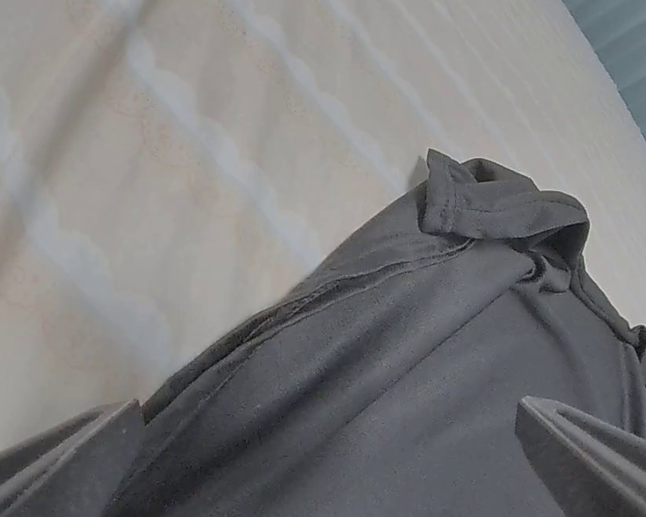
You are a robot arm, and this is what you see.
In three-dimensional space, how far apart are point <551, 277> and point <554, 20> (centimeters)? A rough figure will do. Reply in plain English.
Between point <551, 277> and point <554, 20>, the distance is 75 cm.
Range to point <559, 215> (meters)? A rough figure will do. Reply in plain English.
In camera coordinates, point <559, 215> has a depth of 0.22 m.
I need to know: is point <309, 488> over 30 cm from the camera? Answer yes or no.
No
